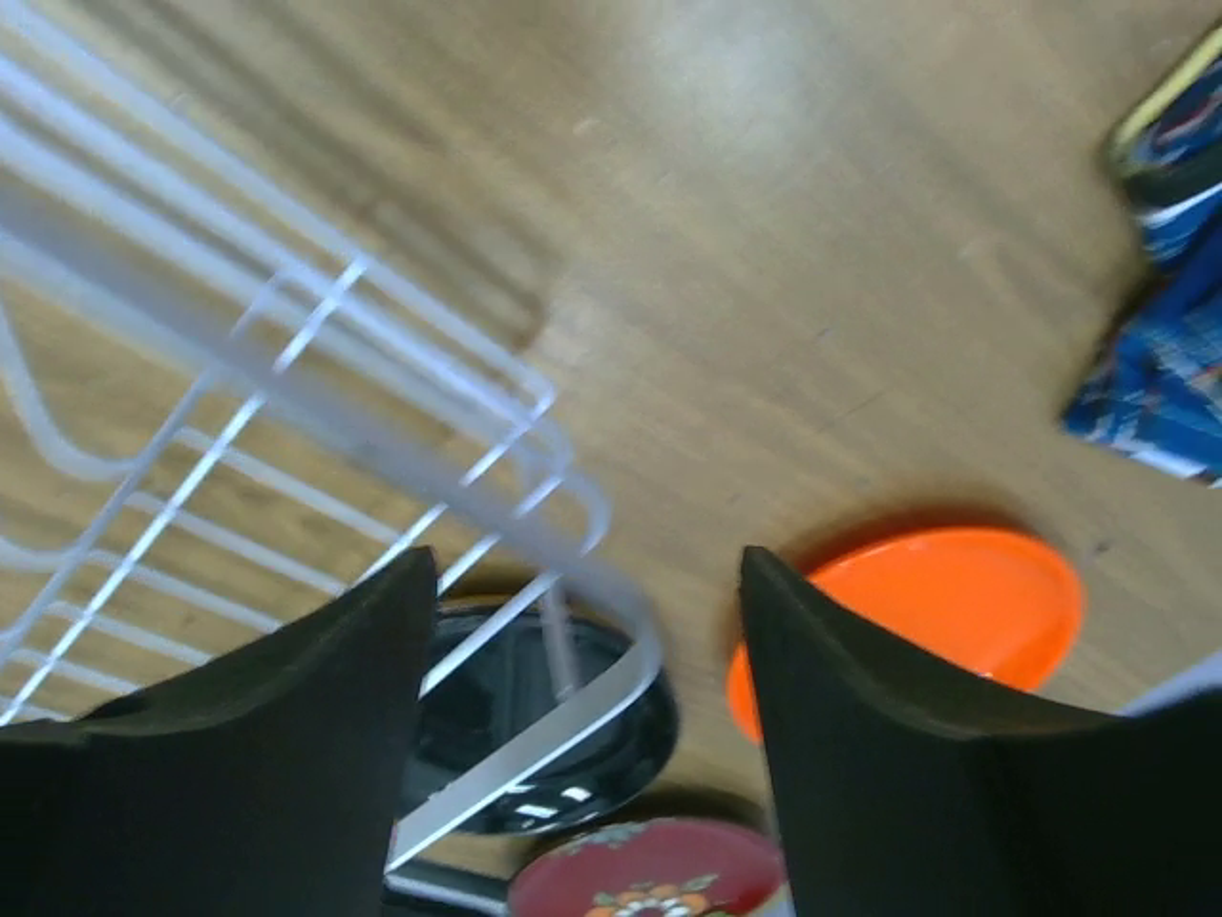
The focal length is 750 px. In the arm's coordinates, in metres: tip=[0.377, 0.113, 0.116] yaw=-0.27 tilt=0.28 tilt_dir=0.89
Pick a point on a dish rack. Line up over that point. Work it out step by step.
Dish rack: at (138, 228)
Going straight down, the gripper lands at: (558, 340)
Error right in the image ≈ -0.109 m
Error up in the image ≈ 0.041 m
Image right, in the arm's axes = (cos(yaw), sin(yaw)) = (cos(-0.27), sin(-0.27)) = (0.964, -0.267)
Image up, in the arm's axes = (-sin(yaw), cos(yaw)) = (0.267, 0.964)
Move = error right * image right + error up * image up = -0.109 * (0.964, -0.267) + 0.041 * (0.267, 0.964) = (-0.094, 0.069) m
Goal = tip + move = (0.377, 0.113) + (-0.094, 0.069) = (0.283, 0.182) m
Length of the move = sqrt((-0.094)^2 + 0.069^2) = 0.117 m
Lined up already (within 0.02 m)? 0.117 >= 0.02, so no
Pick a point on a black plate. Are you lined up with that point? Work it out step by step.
Black plate: at (499, 692)
Going straight down, the gripper lands at: (558, 340)
Error right in the image ≈ -0.033 m
Error up in the image ≈ -0.149 m
Image right, in the arm's axes = (cos(yaw), sin(yaw)) = (cos(-0.27), sin(-0.27)) = (0.964, -0.267)
Image up, in the arm's axes = (-sin(yaw), cos(yaw)) = (0.267, 0.964)
Move = error right * image right + error up * image up = -0.033 * (0.964, -0.267) + (-0.149) * (0.267, 0.964) = (-0.072, -0.135) m
Goal = tip + move = (0.377, 0.113) + (-0.072, -0.135) = (0.305, -0.022) m
Length of the move = sqrt((-0.072)^2 + (-0.135)^2) = 0.153 m
Lined up (within 0.02 m)? 0.153 >= 0.02, so no
